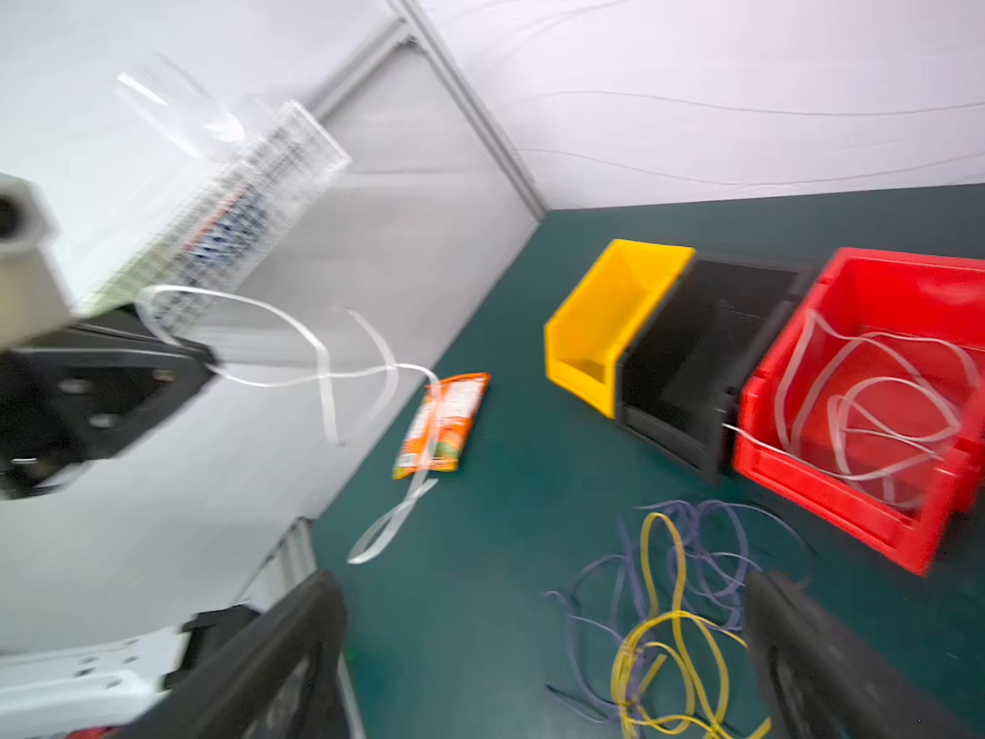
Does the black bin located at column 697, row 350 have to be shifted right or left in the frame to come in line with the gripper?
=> left
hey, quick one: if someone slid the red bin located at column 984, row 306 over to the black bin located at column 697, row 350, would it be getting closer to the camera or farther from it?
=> farther
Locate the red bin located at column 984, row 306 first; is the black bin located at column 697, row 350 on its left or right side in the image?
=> left
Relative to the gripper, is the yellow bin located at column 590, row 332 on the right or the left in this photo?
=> right
